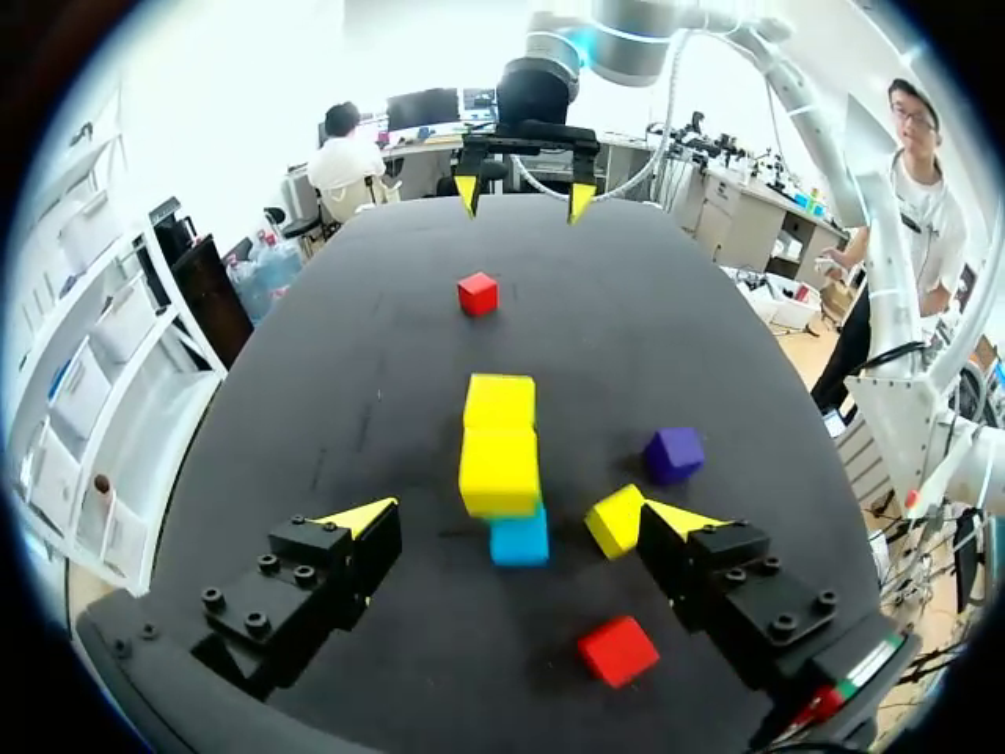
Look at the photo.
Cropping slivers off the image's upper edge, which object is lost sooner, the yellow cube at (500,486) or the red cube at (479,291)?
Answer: the red cube
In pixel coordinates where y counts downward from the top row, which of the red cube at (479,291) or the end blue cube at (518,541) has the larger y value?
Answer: the end blue cube
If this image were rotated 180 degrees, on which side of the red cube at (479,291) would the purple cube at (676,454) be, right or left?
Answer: left
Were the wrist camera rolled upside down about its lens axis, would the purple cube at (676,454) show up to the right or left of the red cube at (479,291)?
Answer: left
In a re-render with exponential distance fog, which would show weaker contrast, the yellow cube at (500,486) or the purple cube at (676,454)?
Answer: the purple cube
